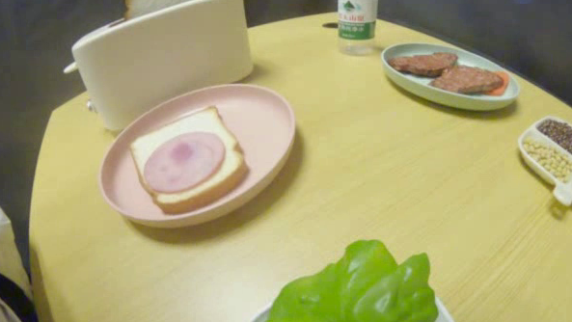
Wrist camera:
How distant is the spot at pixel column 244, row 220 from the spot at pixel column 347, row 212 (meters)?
0.087 m.

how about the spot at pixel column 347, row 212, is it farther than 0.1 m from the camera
Yes.

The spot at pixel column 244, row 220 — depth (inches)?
10.3 in.

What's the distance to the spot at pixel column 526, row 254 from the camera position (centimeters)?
19.5 cm.

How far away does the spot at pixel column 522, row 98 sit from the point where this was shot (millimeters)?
382 mm.

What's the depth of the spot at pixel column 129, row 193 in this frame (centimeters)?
28.3 cm.

